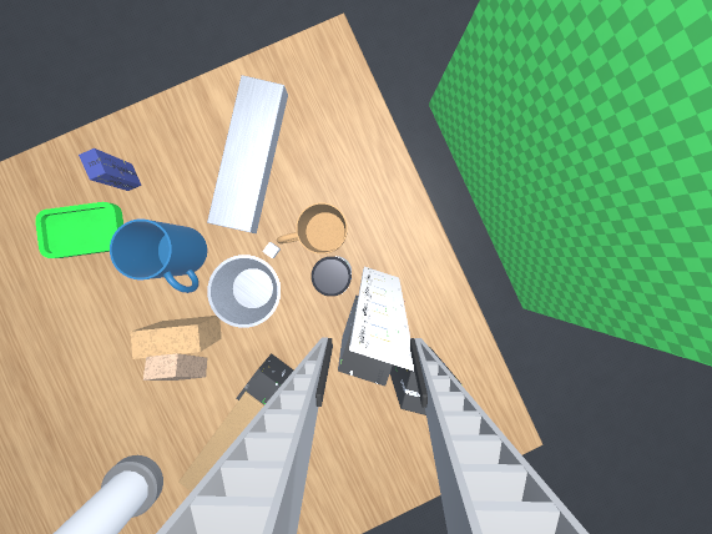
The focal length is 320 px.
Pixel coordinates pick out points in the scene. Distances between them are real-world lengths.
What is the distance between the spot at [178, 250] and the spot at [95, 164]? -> 177 mm
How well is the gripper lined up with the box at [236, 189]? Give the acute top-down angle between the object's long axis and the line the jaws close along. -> 77 deg
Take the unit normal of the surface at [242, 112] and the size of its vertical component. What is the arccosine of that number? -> 0 deg
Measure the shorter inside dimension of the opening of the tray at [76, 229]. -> 64 mm
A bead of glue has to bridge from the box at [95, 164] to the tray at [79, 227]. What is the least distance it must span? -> 30 mm
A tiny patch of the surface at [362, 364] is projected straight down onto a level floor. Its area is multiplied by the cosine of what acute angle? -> 0 deg
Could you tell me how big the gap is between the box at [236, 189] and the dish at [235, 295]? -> 39 mm
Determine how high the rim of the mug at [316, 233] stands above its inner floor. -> 66 mm
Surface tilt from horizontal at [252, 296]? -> 0 deg
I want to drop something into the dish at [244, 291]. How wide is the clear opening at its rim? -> 104 mm
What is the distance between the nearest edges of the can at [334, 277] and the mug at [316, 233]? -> 6 mm
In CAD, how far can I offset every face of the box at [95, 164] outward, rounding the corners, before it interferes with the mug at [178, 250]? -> 89 mm
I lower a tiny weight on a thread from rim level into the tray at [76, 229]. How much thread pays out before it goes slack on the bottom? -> 8 mm
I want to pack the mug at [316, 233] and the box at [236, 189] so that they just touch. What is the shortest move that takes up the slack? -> 47 mm
